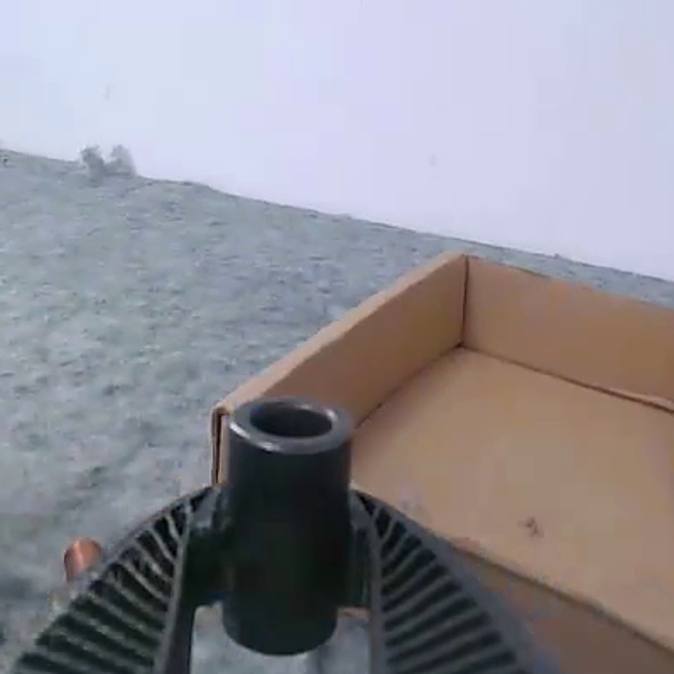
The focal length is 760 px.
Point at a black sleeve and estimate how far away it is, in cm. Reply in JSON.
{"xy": [281, 519], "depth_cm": 11.2}
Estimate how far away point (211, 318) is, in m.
0.333
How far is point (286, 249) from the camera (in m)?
0.406
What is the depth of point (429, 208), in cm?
44.8
